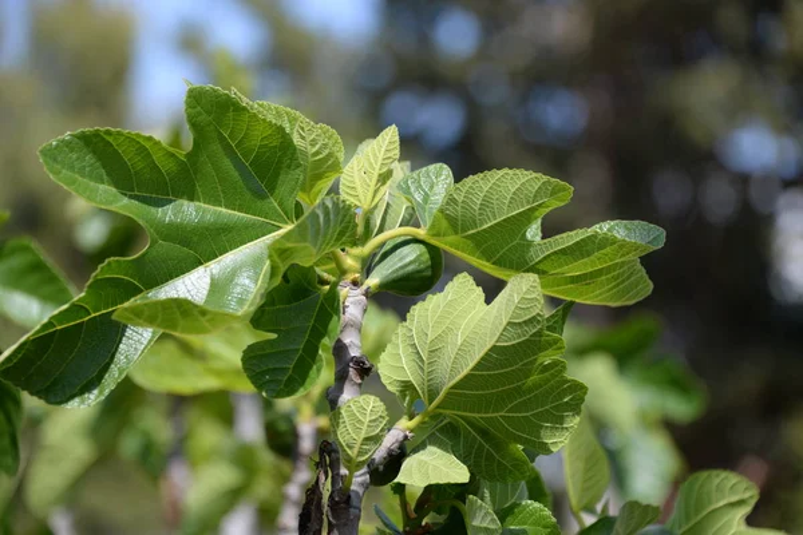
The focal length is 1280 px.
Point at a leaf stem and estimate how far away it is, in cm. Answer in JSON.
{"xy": [384, 238], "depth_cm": 55.9}
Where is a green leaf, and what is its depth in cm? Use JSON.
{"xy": [525, 248], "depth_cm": 54.4}
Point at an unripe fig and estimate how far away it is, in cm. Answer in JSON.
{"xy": [406, 268], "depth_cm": 56.0}
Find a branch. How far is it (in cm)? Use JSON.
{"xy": [349, 349], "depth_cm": 54.0}
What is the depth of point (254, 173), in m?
0.530
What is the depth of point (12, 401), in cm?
64.6
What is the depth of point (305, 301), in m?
0.525
